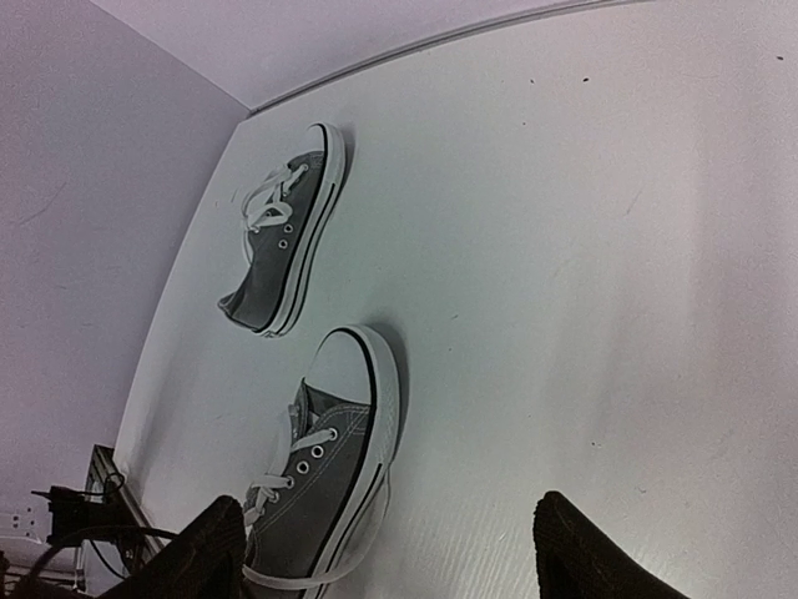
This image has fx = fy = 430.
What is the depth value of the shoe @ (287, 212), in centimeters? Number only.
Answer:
40.8
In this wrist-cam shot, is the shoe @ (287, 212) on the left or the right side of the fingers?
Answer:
left
